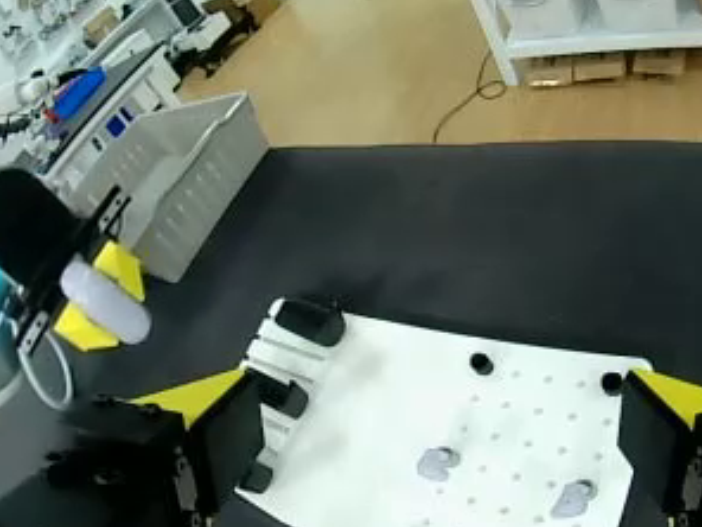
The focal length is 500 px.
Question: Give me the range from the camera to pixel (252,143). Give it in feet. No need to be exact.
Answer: 2

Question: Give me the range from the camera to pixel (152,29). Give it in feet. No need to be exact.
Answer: 12

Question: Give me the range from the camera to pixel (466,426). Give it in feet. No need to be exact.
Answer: 1

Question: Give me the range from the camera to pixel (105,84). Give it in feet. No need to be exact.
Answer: 6

